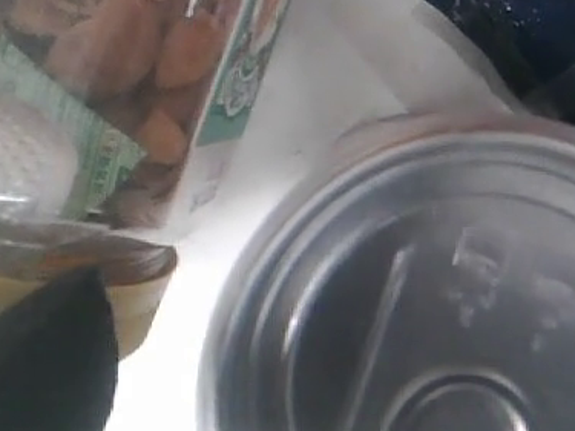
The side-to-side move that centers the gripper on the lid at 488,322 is 1.1 centimetres right.
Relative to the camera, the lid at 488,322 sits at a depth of 10.3 centimetres.
